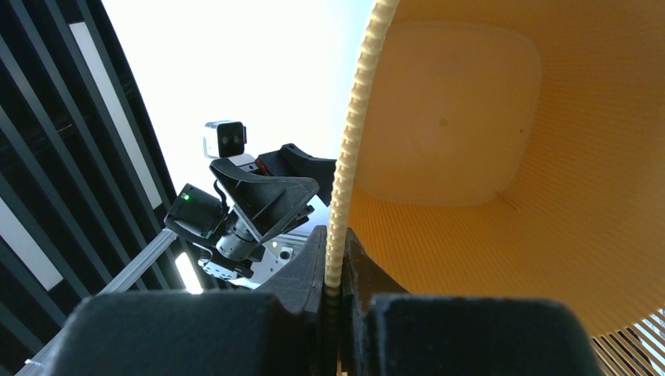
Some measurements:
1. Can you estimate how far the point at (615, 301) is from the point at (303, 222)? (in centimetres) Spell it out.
Thirty centimetres
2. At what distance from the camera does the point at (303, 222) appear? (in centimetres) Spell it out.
Forty-one centimetres
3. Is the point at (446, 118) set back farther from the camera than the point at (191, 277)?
No
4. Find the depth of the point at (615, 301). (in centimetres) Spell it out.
Seventeen centimetres
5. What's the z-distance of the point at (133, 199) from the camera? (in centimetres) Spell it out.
Two hundred thirty-seven centimetres
